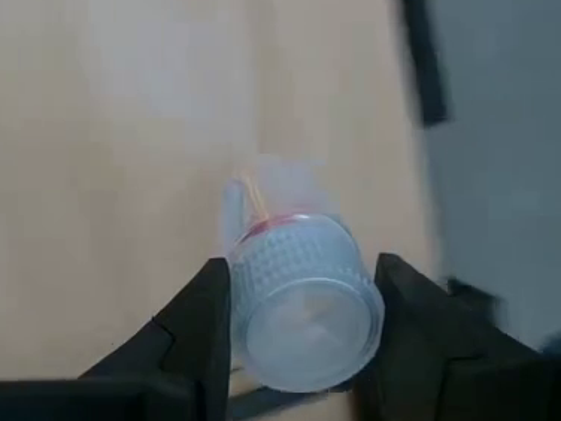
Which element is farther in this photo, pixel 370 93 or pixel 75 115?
pixel 370 93

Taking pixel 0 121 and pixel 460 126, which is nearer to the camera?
pixel 0 121

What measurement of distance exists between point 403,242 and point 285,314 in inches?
5.02

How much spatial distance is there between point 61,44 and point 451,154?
1142mm

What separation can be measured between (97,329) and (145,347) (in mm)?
119

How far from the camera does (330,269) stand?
3.62 inches

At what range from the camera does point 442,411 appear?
65 millimetres

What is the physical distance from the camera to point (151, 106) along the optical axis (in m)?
0.168

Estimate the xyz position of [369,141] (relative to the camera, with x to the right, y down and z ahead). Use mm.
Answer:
(35, -28, 196)

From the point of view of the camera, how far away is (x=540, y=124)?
49.48 inches

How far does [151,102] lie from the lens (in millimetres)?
168

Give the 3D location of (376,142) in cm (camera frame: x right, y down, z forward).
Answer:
(3.8, -2.7, 19.7)

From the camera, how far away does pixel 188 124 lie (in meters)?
0.173

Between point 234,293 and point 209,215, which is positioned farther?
point 209,215

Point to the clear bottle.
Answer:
[300, 300]

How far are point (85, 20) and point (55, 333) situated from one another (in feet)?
0.359

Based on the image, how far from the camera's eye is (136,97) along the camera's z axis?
0.166m

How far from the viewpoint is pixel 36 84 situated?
15.5 centimetres
